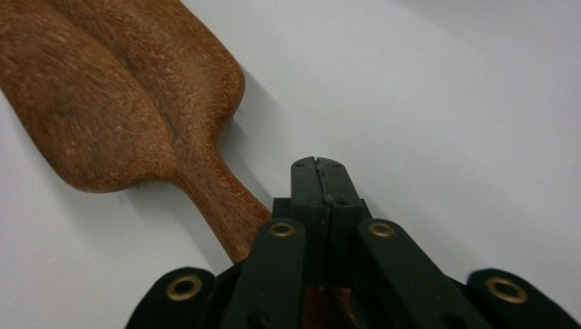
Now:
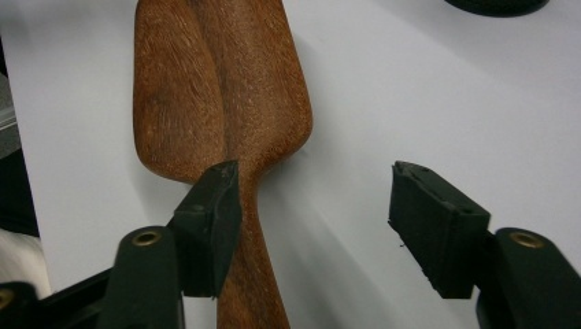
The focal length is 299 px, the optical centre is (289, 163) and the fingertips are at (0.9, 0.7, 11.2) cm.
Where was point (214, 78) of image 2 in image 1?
[115, 63]
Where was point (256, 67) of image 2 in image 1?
[157, 36]
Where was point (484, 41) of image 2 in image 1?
out of view
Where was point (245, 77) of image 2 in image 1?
[151, 49]
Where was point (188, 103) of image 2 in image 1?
[99, 100]
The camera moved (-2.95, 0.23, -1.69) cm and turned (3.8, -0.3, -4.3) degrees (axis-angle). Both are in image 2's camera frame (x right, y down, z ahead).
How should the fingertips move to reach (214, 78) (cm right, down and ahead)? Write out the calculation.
Match in image 1: (115, 63)
Lens distortion: small
Corrected for the turn = (115, 63) rotated by (-3.8, 0.3, 4.3) degrees = (128, 73)
Shift in x = 128 - 214 = -86 px
Pixels from centre = 128 - 289 = -161 px
Depth = (focal length × move right - pixels from centre × move ahead) / shift = (299 × (-2.95) - (-161) × (-1.69)) / (-86) = (-882.05 - 272.09) / (-86) = -1154.14 / (-86) = 13.4 cm
Right of the camera = (x - centre x) × depth / focal length = (214 - 289) × 13.4 / 299 = -3.4 cm
Down from the camera = (y - centre y) × depth / focal length = (78 - 163) × 13.4 / 299 = -3.8 cm
Offset = (right, down, depth) - fingertips = (-3.4, -3.8, 13.4) - (0.9, 0.7, 11.2) = (-4.3, -4.5, 2.2) cm
Between the fingers? no
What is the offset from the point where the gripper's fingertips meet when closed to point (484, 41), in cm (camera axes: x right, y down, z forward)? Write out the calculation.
Match in image 1: out of view, so can't triangulate
Depth ≈ 20.0 cm
Right of the camera ≈ 13.2 cm
Down from the camera ≈ -8.3 cm
Offset = (right, down, depth) - fingertips = (13.2, -8.3, 20.0) - (0.9, 0.7, 11.2) = (12.3, -9.0, 8.8) cm
Between the fingers? no
